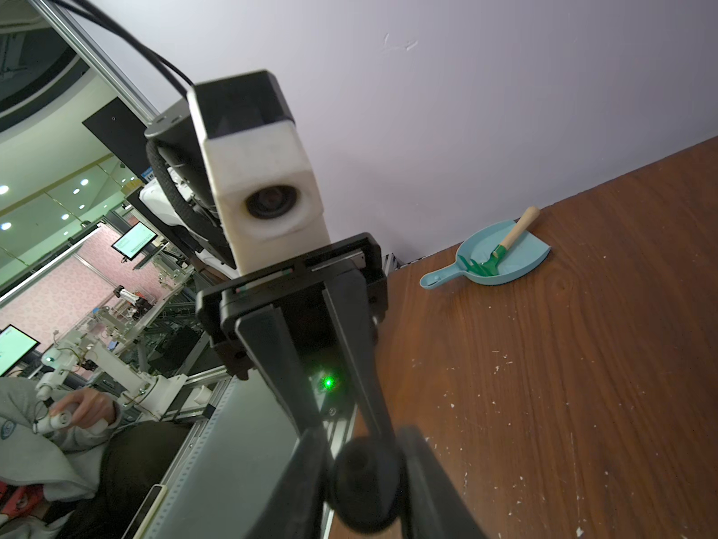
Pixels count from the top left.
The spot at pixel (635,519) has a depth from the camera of 25.3 centimeters.
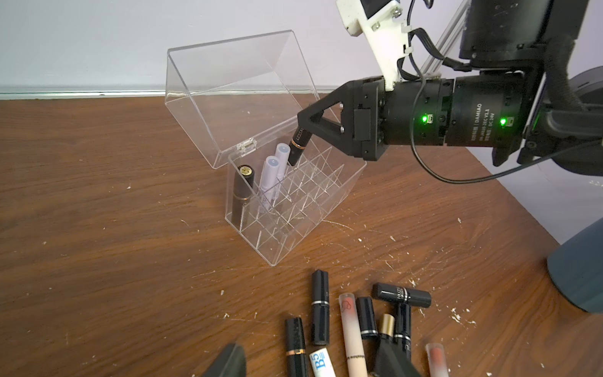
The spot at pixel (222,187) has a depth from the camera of 36.2 centimeters.
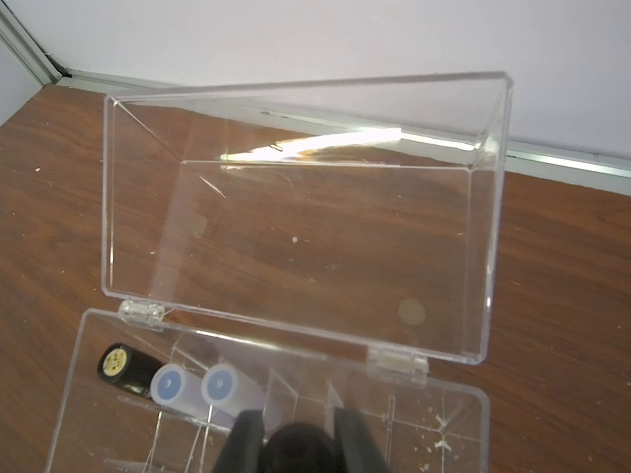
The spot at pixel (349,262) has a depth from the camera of 27.5 centimeters.
